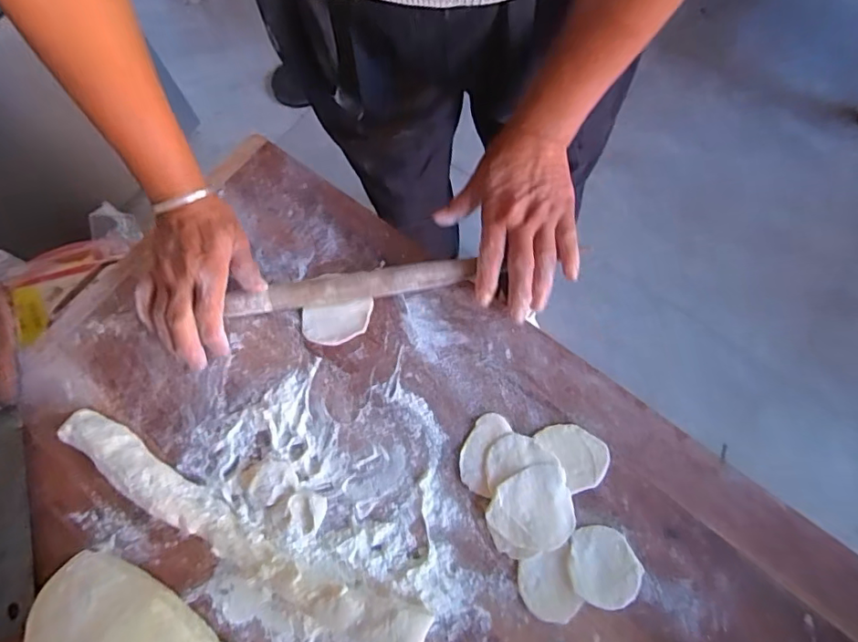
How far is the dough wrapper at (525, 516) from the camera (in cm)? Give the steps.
Endpoints: (487, 527), (572, 496)
True span ≈ 7.1 cm
Span in pixels = √((572 − 487)² + (527 − 496)²) = 90 px
Focal length ≈ 540 px
Distance from the camera = focal length × true span / span in pixels = 540 × 7.1 / 90 = 42.6 cm
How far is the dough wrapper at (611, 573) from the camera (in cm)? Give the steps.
Endpoints: (606, 526), (606, 610)
True span ≈ 6.5 cm
Span in pixels = 610 − 526 = 84 px
Distance from the camera = focal length × true span / span in pixels = 540 × 6.5 / 84 = 41.8 cm
